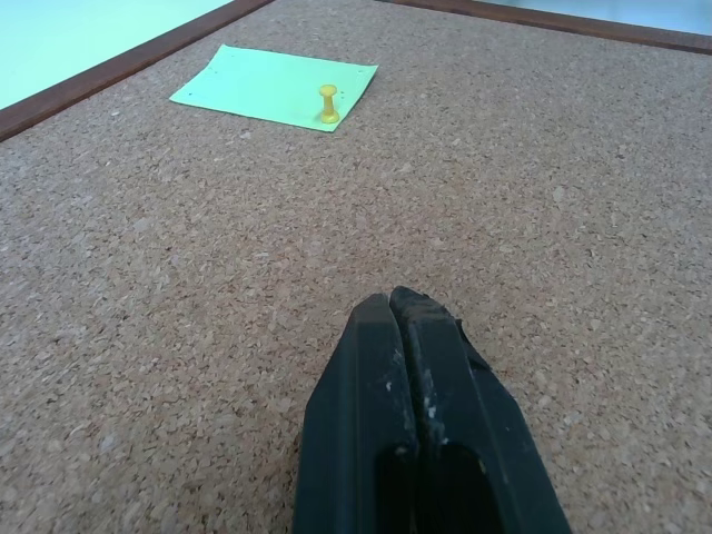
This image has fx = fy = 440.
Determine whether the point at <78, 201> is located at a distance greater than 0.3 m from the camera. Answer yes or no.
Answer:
No
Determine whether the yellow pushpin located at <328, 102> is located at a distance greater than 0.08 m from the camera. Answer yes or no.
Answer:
Yes
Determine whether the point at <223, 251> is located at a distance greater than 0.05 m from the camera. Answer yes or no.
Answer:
Yes
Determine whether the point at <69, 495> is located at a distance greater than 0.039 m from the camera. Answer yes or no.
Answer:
Yes
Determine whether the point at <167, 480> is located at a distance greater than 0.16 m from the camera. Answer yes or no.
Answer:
No
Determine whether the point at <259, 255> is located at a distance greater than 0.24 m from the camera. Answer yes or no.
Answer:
No
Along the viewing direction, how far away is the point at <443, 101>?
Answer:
Approximately 0.180 m.
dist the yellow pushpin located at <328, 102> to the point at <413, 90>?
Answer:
0.042 m
